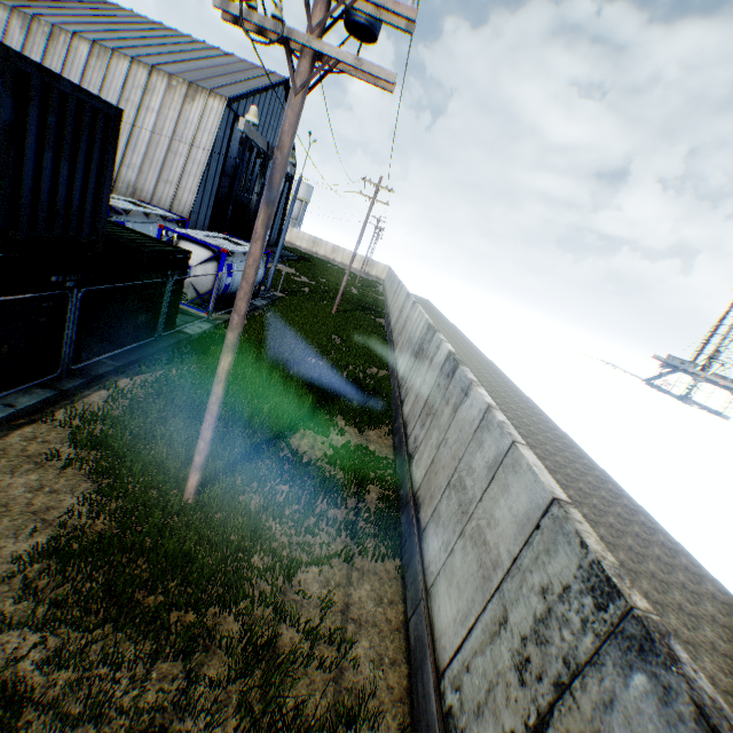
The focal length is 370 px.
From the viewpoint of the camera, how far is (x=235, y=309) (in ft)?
18.2

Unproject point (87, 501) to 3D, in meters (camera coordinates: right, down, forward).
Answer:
(-4.58, 2.21, 6.02)

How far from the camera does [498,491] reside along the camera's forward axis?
16.1ft

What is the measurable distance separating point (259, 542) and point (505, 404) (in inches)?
739

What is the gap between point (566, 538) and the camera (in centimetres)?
347

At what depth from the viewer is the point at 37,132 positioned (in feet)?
20.2

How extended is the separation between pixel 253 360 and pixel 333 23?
33.6 feet

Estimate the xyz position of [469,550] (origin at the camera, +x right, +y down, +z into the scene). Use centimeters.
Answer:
(142, 255, 509)

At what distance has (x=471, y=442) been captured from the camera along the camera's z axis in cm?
629

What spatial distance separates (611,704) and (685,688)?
61 centimetres

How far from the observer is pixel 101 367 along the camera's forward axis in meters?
9.59

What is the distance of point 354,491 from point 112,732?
558 cm

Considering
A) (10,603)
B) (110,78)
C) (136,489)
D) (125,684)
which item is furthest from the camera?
(110,78)

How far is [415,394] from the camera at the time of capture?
11578 mm

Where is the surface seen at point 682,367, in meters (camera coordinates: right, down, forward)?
(67.58, 0.12, 78.50)

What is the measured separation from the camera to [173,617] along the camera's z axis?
5008 millimetres

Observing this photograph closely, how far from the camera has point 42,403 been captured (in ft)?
25.4

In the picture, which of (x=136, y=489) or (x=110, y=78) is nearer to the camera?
(x=136, y=489)

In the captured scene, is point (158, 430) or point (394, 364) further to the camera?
point (394, 364)

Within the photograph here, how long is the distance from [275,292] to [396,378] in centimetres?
1366

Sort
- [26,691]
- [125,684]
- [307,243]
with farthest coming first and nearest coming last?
[307,243] > [125,684] > [26,691]

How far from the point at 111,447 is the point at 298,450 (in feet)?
12.7

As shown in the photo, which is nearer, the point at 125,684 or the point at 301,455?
the point at 125,684
